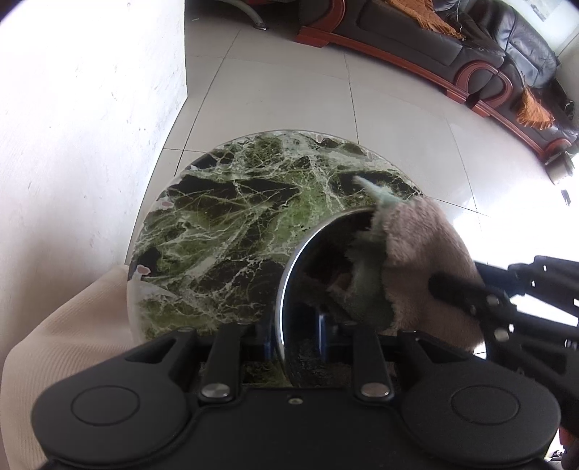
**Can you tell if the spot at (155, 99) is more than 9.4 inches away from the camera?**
yep

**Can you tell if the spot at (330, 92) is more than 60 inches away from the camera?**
nope

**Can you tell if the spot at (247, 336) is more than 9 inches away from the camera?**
nope

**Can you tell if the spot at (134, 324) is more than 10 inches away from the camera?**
nope

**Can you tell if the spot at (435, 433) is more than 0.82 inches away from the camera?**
yep

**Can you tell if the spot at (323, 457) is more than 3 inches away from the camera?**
nope

